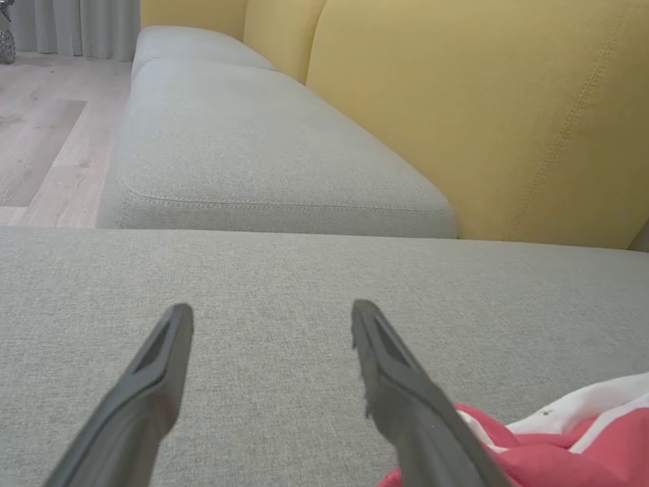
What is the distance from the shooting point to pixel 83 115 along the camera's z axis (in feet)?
5.846

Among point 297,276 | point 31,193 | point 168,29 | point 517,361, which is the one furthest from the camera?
point 168,29

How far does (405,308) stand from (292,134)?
0.505 m

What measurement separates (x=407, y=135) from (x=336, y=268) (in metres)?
0.628

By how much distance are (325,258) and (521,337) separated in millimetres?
170

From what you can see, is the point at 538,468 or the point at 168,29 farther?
the point at 168,29

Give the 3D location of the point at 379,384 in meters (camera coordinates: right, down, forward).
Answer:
(0.011, 0.029, 0.083)

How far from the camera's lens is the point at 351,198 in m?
0.621

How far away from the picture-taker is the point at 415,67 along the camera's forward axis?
0.913 meters

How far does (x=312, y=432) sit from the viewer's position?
209 millimetres

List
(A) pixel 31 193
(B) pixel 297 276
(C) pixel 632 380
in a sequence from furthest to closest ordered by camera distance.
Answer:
(A) pixel 31 193 → (B) pixel 297 276 → (C) pixel 632 380

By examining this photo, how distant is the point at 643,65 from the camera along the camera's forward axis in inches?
23.10

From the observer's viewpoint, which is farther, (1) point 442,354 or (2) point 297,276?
(2) point 297,276

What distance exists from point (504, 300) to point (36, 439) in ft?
1.163

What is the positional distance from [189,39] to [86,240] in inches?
75.53

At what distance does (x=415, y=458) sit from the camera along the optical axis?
0.071 meters

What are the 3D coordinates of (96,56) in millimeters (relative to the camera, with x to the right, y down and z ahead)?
(-1778, -1480, 3069)

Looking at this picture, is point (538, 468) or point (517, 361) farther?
point (517, 361)

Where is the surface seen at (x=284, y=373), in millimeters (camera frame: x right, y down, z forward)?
(-24, 78, 238)

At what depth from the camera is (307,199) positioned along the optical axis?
0.590m

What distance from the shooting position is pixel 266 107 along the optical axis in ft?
2.886

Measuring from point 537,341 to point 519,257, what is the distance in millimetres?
168

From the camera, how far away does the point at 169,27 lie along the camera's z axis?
2368mm
